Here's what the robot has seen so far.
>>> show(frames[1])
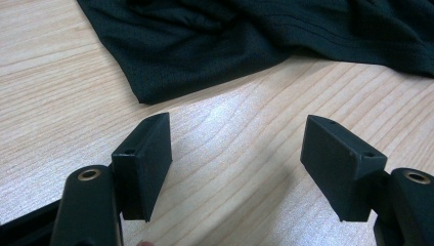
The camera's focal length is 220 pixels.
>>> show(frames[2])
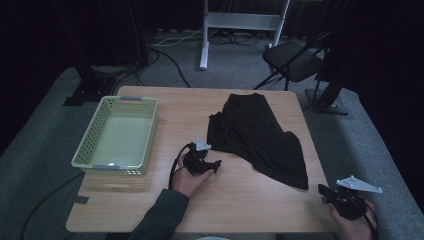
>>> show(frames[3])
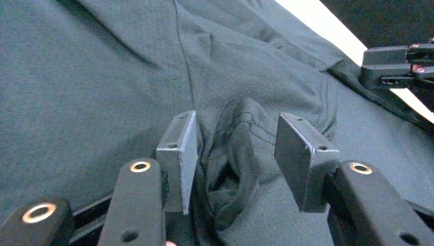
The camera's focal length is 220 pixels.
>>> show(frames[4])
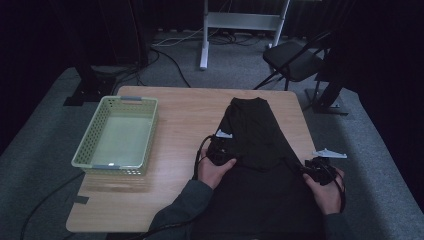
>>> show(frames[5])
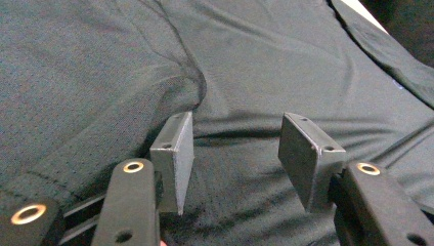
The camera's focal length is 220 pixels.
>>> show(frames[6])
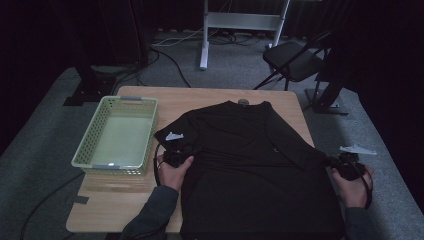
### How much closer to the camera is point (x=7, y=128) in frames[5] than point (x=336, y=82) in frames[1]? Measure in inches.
3.1 in

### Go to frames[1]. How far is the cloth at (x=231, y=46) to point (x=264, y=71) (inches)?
1.2 in

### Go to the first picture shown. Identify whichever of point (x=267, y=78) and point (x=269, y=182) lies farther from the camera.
Point (x=267, y=78)

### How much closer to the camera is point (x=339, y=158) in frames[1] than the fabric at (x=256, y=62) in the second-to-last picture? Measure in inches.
4.0 in

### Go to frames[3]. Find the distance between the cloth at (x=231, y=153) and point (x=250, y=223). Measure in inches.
1.6 in

